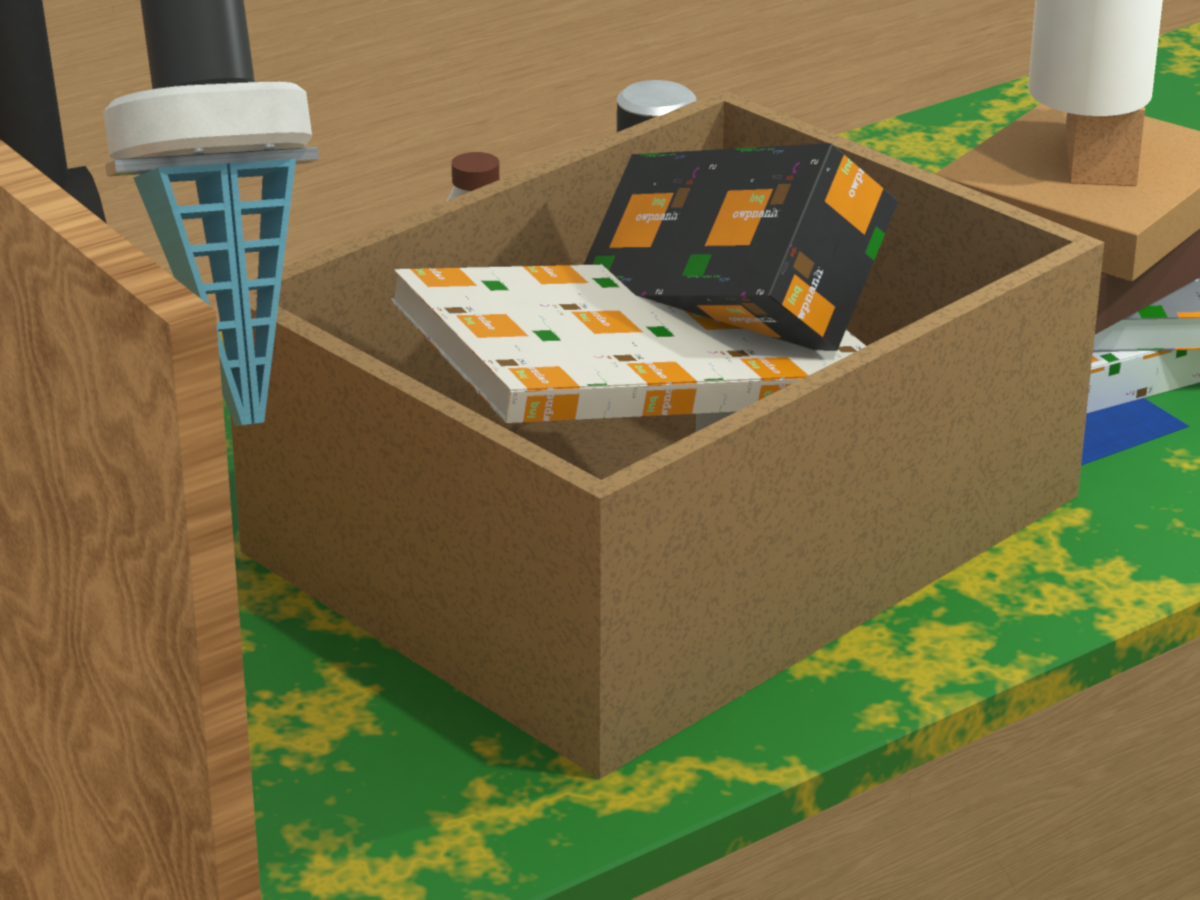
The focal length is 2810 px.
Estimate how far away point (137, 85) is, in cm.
429.3
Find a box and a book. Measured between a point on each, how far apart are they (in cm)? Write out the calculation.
Box: pixel (748, 237), depth ≈ 155.5 cm
Book: pixel (593, 345), depth ≈ 152.2 cm
Offset in the image plane ≈ 10.5 cm
Depth offset = 155.5 − 152.2 = 3.3 cm
Total distance = √(offset in the image plane² + depth offset²) = √(10.5² + 3.3²) = 11.0 cm
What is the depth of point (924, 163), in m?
2.096
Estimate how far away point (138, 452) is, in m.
1.151
